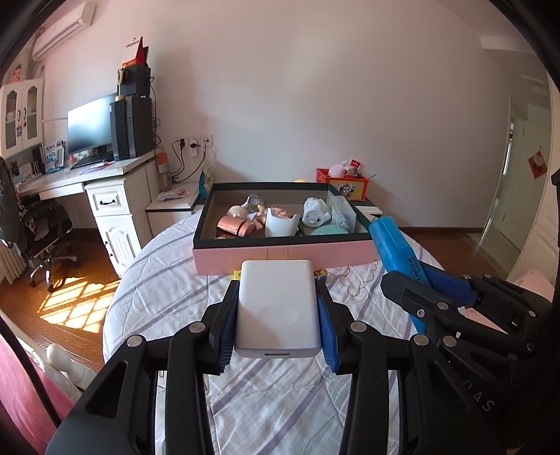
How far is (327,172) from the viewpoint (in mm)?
1485

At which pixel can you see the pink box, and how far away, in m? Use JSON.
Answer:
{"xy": [284, 252], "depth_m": 0.296}

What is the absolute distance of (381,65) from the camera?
112.3 cm

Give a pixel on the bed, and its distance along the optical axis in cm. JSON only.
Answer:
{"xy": [168, 298], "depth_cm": 24.8}

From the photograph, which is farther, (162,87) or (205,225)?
(162,87)

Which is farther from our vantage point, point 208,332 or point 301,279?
point 301,279

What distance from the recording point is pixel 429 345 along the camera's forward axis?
5.8 cm

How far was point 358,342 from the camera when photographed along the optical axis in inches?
2.73

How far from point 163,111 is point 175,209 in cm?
72.0

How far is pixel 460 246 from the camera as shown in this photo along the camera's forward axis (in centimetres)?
175.7

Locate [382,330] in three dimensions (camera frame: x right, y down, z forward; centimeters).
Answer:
(13.0, 12.2, 22.0)

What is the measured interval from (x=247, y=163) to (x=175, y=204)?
574 mm

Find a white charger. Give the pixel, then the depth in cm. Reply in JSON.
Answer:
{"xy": [278, 308], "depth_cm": 9.7}

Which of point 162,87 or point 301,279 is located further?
point 162,87

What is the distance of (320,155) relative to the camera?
1.456 m

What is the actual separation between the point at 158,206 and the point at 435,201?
7.913ft

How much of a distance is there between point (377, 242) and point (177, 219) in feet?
3.957

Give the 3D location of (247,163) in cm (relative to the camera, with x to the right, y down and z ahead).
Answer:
(-19.3, -46.0, 143.4)

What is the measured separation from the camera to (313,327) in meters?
0.091

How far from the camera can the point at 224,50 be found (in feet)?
3.343
